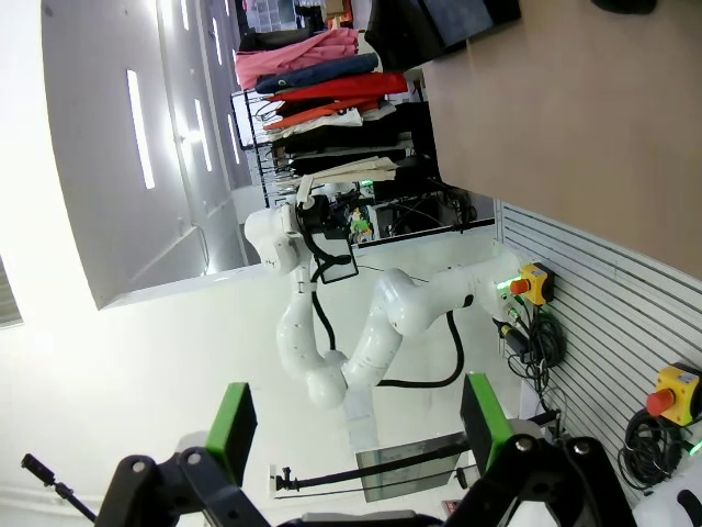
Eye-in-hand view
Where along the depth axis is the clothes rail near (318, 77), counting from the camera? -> The clothes rail near (318, 77) lies at roughly 6.3 ft from the camera.
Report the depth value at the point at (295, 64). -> The point at (295, 64) has a depth from the camera of 6.5 ft.
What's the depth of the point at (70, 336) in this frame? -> The point at (70, 336) lies at roughly 5.5 ft from the camera.
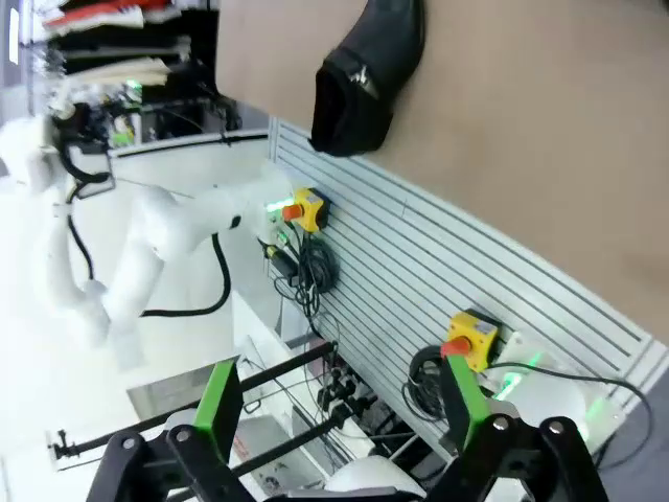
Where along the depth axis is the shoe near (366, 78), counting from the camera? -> The shoe near (366, 78) lies at roughly 1.4 ft from the camera.
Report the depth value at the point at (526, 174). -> The point at (526, 174) has a depth from the camera of 1.2 ft.
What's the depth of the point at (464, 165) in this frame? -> The point at (464, 165) lies at roughly 1.4 ft from the camera.
